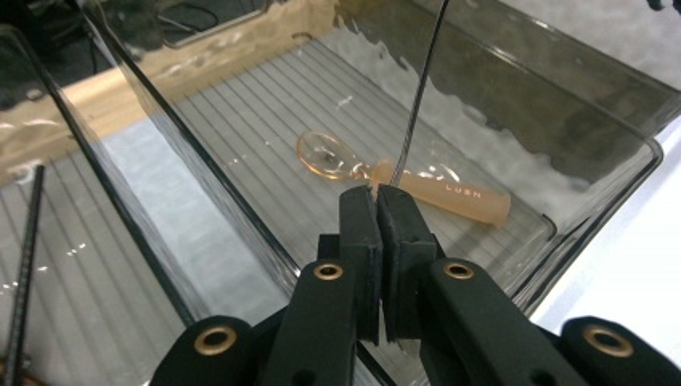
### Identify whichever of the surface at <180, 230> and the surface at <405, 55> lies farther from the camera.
the surface at <405, 55>

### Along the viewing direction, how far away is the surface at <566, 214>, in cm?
20.4 cm

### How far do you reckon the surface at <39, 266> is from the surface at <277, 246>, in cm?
16.0 cm

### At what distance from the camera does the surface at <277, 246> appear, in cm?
11.2 cm

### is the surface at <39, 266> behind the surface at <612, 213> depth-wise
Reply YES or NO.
YES

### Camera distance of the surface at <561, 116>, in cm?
17.5 cm

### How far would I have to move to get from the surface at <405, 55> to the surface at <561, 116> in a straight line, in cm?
11.0 cm

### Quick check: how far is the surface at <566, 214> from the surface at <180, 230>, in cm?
22.6 cm

